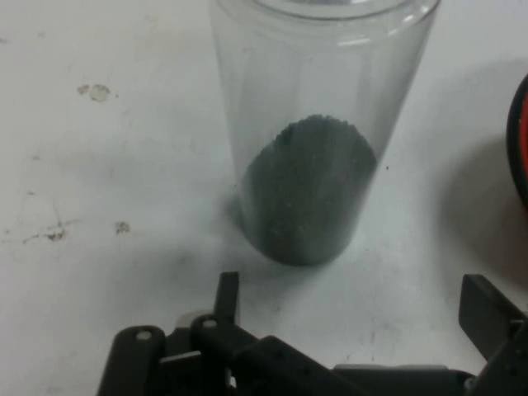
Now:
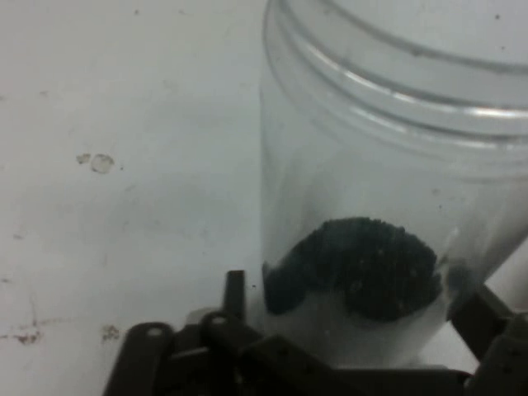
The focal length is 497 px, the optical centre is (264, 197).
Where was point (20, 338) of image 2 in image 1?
[49, 236]
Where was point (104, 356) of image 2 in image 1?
[119, 245]
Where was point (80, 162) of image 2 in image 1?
[81, 93]
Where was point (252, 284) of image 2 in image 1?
[232, 183]
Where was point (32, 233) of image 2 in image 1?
[47, 154]
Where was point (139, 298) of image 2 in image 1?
[142, 200]
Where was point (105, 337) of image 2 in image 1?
[118, 231]
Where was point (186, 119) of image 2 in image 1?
[168, 49]
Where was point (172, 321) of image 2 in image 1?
[171, 216]
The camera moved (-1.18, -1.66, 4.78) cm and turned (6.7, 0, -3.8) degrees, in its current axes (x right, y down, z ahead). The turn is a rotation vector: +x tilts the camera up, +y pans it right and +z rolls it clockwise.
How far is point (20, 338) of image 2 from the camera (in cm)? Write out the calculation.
In image 1: (49, 236)
Lens distortion: small
With the camera's turn undone = (49, 236) rotated by (-6.7, 0, 3.8) degrees = (42, 281)
Parallax in y = 281 - 338 = -57 px
Pixels from centre = 281 - 197 = 84 px
Depth = (focal length · move down - pixels from centre · move ahead) / parallax = (497 · (-1.66) - 84 · 4.78) / (-57) = (-825.02 - 401.52) / (-57) = -1226.54 / (-57) = 21.5 cm
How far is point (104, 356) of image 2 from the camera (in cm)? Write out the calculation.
In image 1: (119, 245)
Lens distortion: small
With the camera's turn undone = (119, 245) rotated by (-6.7, 0, 3.8) degrees = (112, 295)
Parallax in y = 295 - 356 = -61 px
Pixels from centre = 295 - 197 = 98 px
Depth = (focal length · move down - pixels from centre · move ahead) / parallax = (497 · (-1.66) - 98 · 4.78) / (-61) = (-825.02 - 468.44) / (-61) = -1293.46 / (-61) = 21.2 cm
